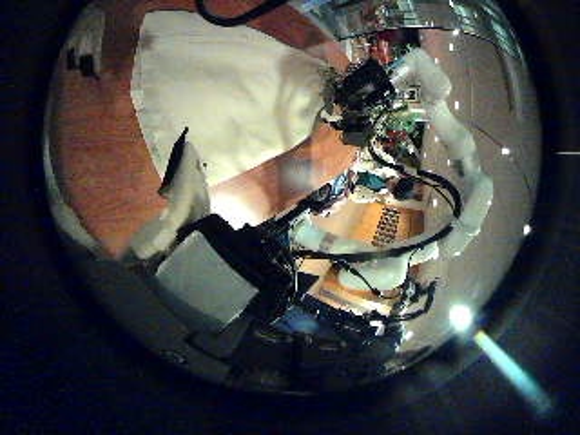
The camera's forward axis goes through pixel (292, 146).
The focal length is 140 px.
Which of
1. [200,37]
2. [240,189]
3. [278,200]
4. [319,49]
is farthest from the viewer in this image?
[319,49]

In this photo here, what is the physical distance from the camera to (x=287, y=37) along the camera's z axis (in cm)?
30.4

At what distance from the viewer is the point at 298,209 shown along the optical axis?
0.536 metres

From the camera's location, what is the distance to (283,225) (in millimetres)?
447

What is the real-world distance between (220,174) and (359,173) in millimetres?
1249

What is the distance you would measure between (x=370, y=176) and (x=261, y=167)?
1169 mm

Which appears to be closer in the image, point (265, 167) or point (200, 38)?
point (200, 38)

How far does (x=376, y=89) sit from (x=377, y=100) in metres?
0.040

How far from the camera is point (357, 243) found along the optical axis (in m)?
0.378

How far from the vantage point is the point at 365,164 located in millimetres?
1118

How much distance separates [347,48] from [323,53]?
3.882 feet

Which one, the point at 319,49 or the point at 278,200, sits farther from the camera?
the point at 319,49

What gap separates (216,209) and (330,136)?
44.9cm

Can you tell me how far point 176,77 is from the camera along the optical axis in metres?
0.139

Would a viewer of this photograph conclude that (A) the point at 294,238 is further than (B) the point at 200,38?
Yes

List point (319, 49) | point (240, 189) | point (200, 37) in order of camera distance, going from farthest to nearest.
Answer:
point (319, 49)
point (240, 189)
point (200, 37)

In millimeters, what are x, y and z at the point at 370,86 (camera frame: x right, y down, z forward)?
(185, -143, 279)

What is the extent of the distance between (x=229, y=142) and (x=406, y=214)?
6831mm

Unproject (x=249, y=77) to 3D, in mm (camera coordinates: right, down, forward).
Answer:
(-76, -123, 220)

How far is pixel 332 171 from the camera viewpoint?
57.2cm

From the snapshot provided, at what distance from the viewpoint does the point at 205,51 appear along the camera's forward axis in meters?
0.161

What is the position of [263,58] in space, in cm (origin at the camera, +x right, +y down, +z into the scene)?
(-5.4, -16.8, 23.2)

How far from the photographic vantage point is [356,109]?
0.337 metres
